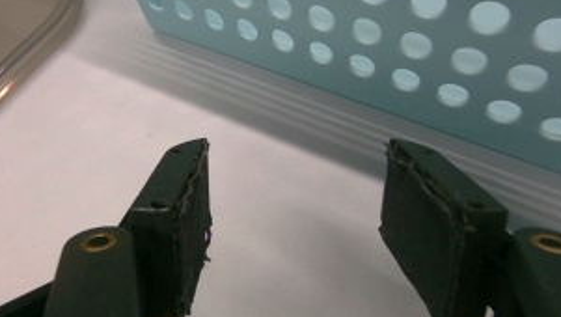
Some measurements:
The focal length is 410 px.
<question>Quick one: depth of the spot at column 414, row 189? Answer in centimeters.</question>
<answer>8.5 cm.</answer>
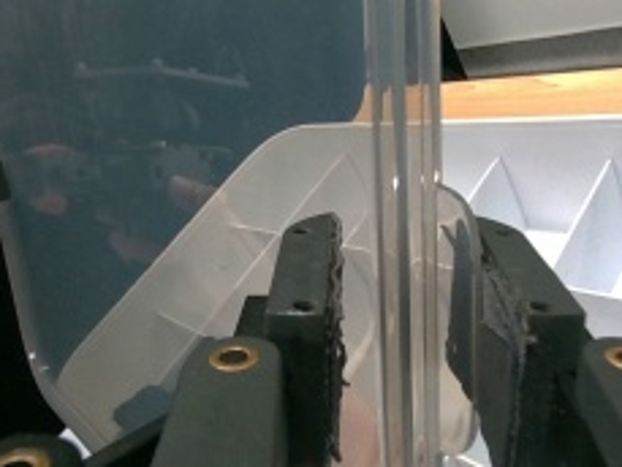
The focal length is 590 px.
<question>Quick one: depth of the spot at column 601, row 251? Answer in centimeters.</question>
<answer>26.2 cm.</answer>
